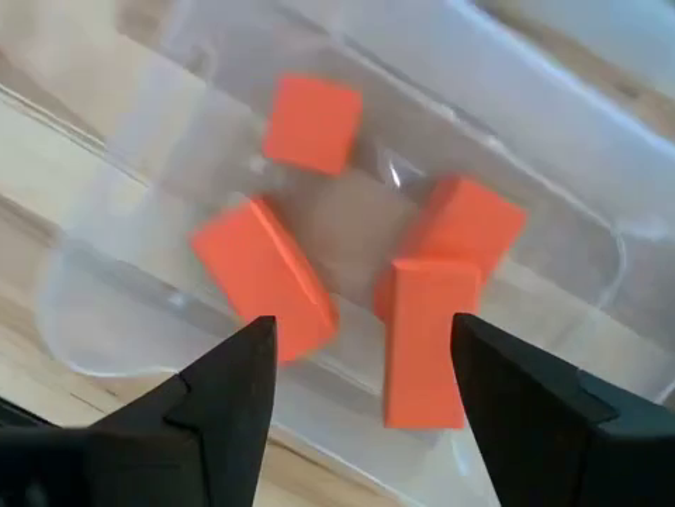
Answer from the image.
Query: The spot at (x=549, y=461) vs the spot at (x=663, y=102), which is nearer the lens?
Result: the spot at (x=549, y=461)
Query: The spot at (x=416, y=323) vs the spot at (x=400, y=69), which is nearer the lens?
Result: the spot at (x=416, y=323)
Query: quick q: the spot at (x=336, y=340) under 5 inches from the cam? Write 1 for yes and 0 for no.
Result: 0
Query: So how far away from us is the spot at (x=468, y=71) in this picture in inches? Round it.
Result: around 7 inches
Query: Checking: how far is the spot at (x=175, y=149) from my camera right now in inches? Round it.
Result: around 8 inches
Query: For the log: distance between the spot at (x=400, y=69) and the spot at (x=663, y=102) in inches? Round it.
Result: around 4 inches
